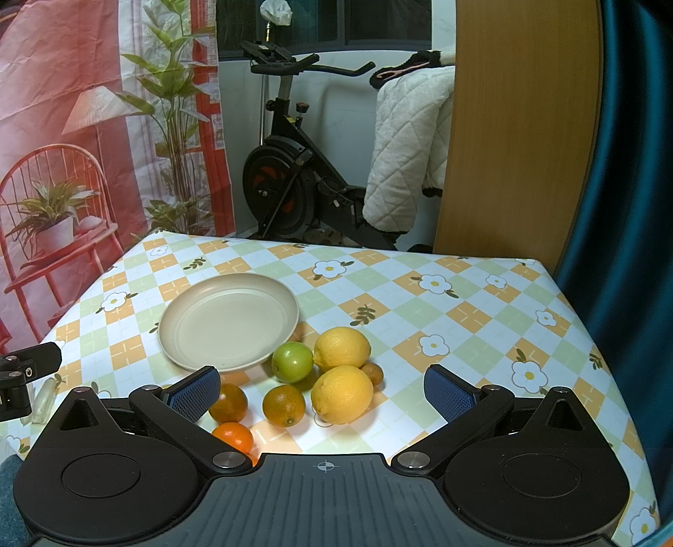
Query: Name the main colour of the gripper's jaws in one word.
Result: Black
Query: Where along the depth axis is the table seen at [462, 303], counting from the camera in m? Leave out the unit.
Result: 0.458
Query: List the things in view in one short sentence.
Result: There is a plate, yellow, green and orange fruit, a checked tablecloth, a black gripper, an exercise bike, a white quilted garment, a curtain and a printed backdrop.
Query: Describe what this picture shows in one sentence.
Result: A black gripper reaches over a table with a checked floral cloth, where a group of fruit sits beside an empty plate, with an exercise bike in the background.
